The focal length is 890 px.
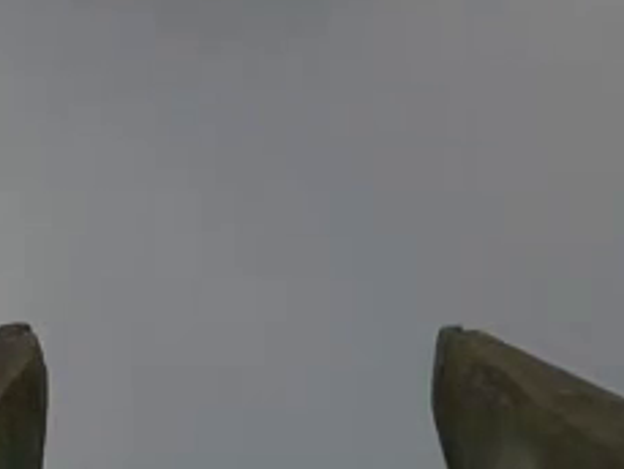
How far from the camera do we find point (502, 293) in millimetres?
183

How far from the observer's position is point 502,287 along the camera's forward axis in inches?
7.22

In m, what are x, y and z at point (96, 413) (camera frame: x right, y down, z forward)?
(-0.044, 0.036, 0.177)

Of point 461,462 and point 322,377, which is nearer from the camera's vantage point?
point 461,462

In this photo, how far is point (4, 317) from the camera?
18.7 cm

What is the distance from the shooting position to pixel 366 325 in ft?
0.596

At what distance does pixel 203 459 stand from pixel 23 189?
0.253 ft

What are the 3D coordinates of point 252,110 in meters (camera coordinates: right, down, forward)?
(-0.015, -0.029, 0.205)

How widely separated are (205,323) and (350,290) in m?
0.030

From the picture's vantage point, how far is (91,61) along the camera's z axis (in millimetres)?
215

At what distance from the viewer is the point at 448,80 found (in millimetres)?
205

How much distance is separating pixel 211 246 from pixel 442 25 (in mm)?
76

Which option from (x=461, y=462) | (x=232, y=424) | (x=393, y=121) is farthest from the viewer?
(x=393, y=121)

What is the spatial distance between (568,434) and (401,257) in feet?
0.348

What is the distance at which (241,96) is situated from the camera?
207 mm

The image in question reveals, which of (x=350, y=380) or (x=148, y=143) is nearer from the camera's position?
(x=350, y=380)

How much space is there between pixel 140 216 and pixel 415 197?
0.197 feet

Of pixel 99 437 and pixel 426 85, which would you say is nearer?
pixel 99 437

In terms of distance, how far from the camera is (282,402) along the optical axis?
0.176 metres

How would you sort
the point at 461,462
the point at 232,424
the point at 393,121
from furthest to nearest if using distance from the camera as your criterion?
the point at 393,121
the point at 232,424
the point at 461,462

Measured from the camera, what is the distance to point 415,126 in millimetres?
200

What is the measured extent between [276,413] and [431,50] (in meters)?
0.091

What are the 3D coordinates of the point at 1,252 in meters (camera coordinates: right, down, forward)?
(-0.071, 0.004, 0.194)
